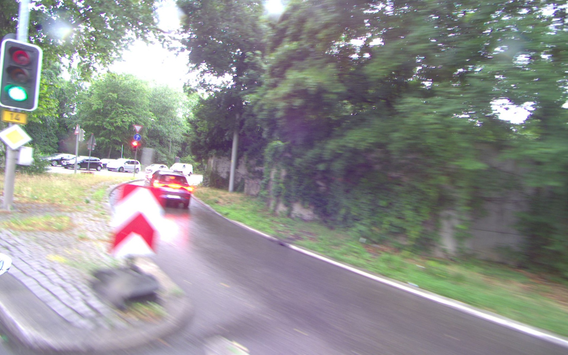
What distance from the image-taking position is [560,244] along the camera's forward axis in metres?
5.88

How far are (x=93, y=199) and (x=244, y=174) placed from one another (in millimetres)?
13193

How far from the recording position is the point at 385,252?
26.0 feet

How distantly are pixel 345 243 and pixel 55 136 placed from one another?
6059 centimetres

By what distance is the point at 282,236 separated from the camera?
905 cm

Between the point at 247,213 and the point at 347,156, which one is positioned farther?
the point at 247,213

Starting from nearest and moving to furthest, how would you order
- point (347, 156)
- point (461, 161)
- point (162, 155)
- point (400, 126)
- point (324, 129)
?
1. point (461, 161)
2. point (400, 126)
3. point (347, 156)
4. point (324, 129)
5. point (162, 155)

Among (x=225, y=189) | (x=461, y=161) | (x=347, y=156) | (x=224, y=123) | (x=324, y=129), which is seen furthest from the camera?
(x=225, y=189)

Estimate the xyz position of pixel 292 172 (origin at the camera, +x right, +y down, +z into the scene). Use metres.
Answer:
(0.30, -0.51, 12.04)

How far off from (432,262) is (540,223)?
263cm

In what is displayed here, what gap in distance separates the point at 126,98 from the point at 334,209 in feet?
179

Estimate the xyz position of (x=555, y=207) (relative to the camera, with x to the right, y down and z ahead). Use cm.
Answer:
(614, 47, 663)

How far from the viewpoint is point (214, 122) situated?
19.6 metres

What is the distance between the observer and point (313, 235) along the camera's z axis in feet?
30.8

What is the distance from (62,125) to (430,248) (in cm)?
6512

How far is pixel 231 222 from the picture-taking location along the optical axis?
11181 millimetres

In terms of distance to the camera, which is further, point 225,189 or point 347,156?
point 225,189

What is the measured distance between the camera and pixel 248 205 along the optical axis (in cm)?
1495

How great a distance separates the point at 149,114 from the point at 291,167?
51150 millimetres

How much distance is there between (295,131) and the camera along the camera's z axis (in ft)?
32.1

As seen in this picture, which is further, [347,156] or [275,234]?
[275,234]

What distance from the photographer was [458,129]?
5.30 meters

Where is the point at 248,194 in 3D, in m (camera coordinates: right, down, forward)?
(-2.50, 0.60, 19.93)
